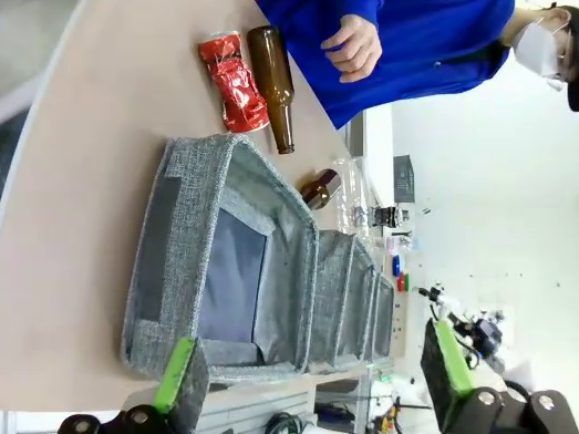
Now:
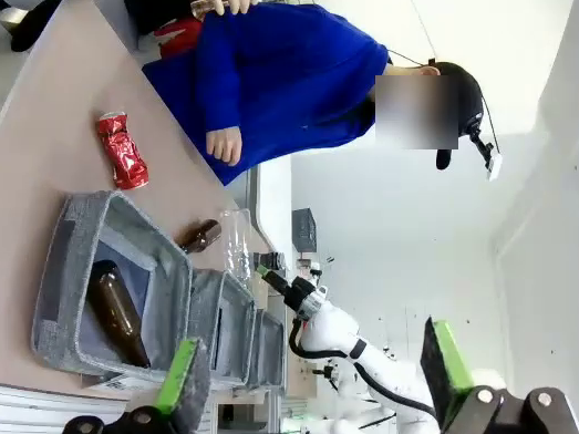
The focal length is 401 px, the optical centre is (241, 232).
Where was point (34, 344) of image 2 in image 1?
[126, 354]
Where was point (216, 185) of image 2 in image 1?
[329, 129]
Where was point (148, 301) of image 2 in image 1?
[265, 275]
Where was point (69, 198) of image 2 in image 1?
[170, 146]
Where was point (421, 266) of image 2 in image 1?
[514, 222]
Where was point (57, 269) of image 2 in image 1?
[156, 248]
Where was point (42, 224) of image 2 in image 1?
[133, 183]
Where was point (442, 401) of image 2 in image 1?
on the gripper
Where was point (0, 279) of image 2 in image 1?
[73, 269]
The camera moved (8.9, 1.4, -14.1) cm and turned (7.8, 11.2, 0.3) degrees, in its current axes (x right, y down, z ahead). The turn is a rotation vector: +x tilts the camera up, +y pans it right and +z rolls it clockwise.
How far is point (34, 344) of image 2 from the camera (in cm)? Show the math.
Match in image 1: (126, 354)
Lens distortion: too large to triangulate
Depth by eye ≈ 42.7 cm
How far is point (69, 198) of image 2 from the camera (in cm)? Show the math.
Match in image 1: (170, 146)
Lens distortion: too large to triangulate
Depth by eye ≈ 50.7 cm
